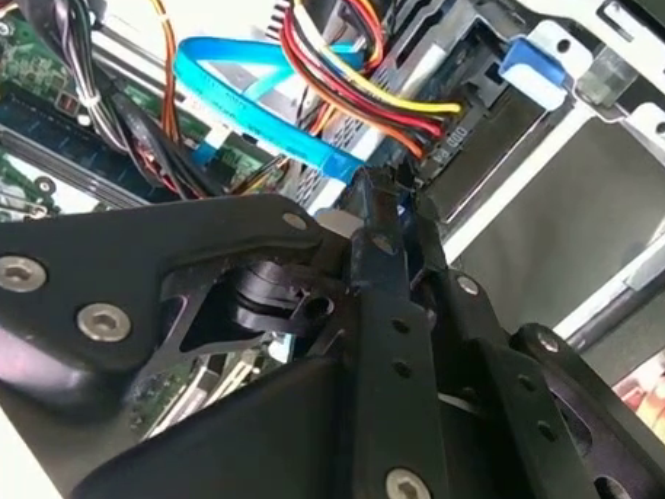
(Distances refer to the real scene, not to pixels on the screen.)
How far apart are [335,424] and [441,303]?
0.164 ft

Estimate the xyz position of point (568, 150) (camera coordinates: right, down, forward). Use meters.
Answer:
(0.104, -0.044, 0.251)

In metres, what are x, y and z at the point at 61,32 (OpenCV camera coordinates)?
(-0.098, -0.078, 0.209)

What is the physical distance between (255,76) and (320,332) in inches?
8.59

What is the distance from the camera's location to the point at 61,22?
205 mm

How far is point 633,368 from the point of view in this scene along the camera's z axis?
170mm

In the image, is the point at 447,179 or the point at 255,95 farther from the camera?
the point at 255,95

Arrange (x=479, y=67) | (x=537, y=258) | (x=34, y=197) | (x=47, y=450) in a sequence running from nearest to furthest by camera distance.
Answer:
(x=47, y=450)
(x=479, y=67)
(x=537, y=258)
(x=34, y=197)

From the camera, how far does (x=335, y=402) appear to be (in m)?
0.079

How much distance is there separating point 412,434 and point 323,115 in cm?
18.5

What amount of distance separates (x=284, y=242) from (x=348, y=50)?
0.129m

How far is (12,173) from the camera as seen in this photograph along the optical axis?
0.320 metres

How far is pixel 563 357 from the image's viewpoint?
11.4cm

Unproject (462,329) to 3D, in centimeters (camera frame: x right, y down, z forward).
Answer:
(2.5, 1.5, 10.9)

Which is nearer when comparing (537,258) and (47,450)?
(47,450)

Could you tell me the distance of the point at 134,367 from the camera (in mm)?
68

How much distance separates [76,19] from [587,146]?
0.205m

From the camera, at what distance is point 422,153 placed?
15.0 cm

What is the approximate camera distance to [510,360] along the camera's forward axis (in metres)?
0.096

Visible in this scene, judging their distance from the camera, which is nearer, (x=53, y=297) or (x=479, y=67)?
(x=53, y=297)

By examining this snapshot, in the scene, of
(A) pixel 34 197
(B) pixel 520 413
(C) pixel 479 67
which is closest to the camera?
(B) pixel 520 413

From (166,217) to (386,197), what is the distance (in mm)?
61

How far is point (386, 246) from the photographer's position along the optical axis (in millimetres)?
118
